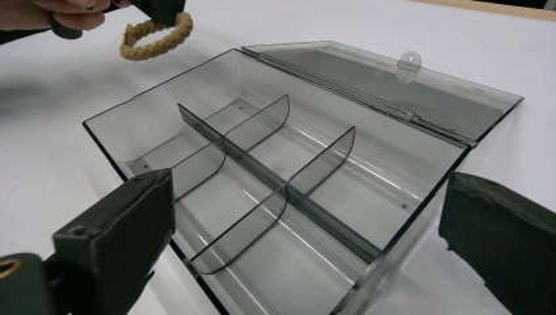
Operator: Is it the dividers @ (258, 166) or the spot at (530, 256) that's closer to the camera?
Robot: The spot at (530, 256) is nearer.
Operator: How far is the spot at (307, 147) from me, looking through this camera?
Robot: The depth is 20.3 cm.
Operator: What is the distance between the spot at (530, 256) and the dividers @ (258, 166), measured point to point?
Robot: It's about 12.9 cm.
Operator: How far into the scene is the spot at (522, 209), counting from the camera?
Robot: Roughly 6.4 cm.
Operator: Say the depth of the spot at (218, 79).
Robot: Estimated at 23.1 cm.
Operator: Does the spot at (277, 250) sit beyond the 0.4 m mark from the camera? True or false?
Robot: false
